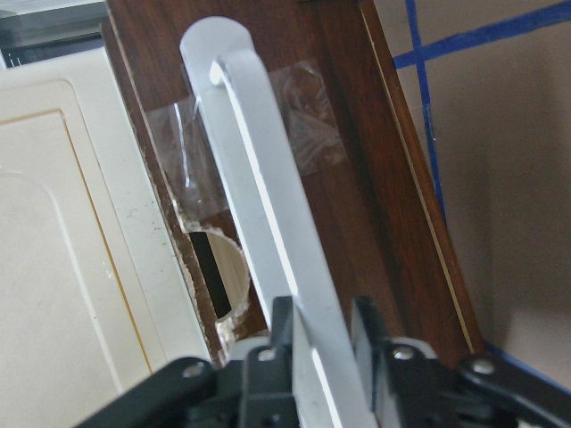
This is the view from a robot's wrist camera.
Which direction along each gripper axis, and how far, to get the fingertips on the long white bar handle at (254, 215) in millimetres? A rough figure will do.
For the tool tip to get to the long white bar handle at (254, 215), move it 27 mm left, 34 mm up and 18 mm forward.
